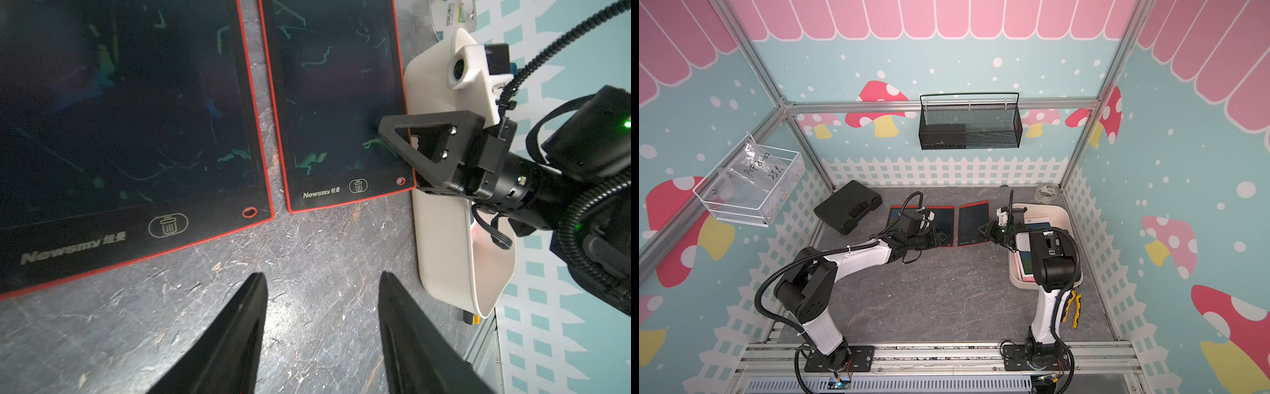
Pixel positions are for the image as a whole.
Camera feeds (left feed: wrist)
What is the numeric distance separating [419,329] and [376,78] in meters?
0.23

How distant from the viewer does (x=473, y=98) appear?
0.22 metres

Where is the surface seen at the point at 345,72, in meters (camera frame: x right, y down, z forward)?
(0.029, -0.113, 0.221)

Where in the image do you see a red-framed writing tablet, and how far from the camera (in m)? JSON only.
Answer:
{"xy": [341, 102], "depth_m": 0.218}

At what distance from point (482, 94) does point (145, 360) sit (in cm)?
33.0

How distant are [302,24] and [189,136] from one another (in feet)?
0.47

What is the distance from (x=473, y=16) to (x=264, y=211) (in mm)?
582

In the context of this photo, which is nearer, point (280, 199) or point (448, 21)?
point (280, 199)

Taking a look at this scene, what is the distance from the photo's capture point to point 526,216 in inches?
8.31

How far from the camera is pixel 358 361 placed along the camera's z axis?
235 mm

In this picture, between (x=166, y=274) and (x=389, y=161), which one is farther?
(x=389, y=161)

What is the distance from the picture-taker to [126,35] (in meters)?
0.14

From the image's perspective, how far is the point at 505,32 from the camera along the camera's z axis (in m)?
0.48

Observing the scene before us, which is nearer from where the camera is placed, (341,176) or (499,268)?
(341,176)

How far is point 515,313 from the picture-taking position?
1.767 feet

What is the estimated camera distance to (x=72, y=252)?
0.11m

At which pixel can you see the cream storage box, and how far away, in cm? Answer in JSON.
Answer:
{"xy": [444, 238], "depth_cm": 29.1}

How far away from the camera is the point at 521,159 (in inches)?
7.98

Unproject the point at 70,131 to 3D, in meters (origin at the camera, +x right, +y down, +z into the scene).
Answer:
(-0.130, -0.030, 0.116)
